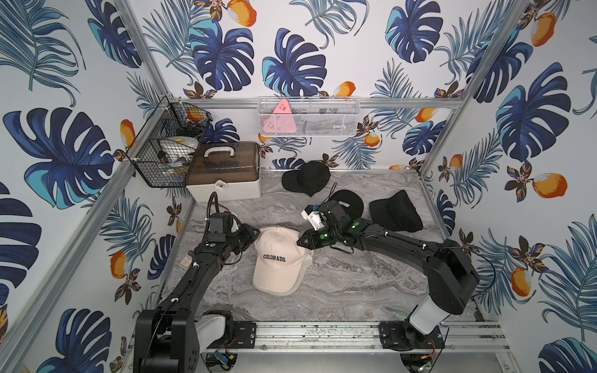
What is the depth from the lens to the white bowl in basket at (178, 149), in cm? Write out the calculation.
Edges: (161, 149), (195, 149)
Real size: about 12.3 cm
Size in pixels = 195 - 161 = 34 px
Focal length: about 230 px
Distance = focal length * real size / size in pixels = 230 * 12.3 / 34 = 83.2 cm
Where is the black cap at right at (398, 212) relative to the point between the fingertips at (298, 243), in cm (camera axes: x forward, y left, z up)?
20.1, -44.0, 9.8
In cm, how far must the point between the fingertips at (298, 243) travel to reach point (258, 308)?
26.9
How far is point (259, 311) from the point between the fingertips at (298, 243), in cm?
27.1
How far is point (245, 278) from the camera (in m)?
0.88
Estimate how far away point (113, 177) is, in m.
0.67
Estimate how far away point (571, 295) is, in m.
0.56
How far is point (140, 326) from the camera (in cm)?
40.6
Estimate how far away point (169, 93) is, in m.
0.93
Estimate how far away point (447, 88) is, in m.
0.92
